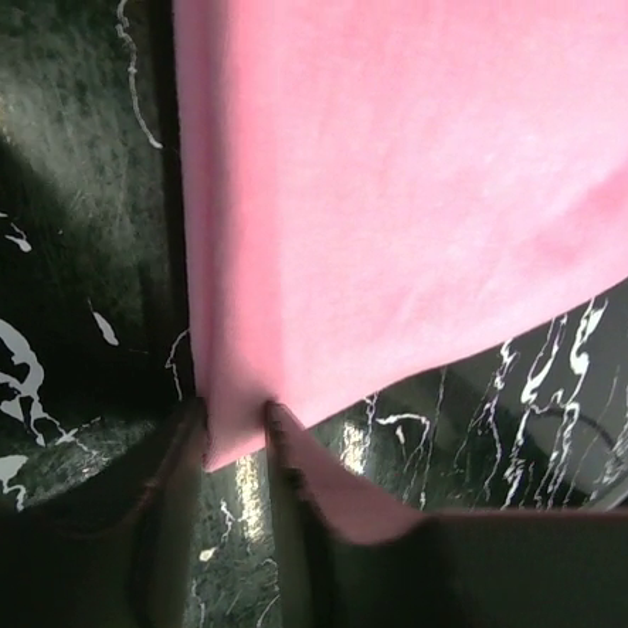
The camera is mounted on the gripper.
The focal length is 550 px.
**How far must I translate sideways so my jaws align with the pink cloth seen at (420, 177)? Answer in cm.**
right: 5.0 cm

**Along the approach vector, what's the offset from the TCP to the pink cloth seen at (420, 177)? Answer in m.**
0.046 m

